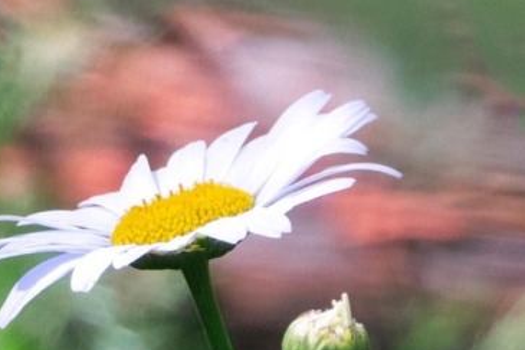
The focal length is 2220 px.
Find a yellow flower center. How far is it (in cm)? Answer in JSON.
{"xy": [180, 213], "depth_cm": 36.6}
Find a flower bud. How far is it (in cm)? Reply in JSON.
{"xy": [327, 343], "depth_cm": 35.0}
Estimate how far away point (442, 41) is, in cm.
37.5
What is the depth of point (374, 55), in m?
0.385
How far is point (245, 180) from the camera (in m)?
0.380
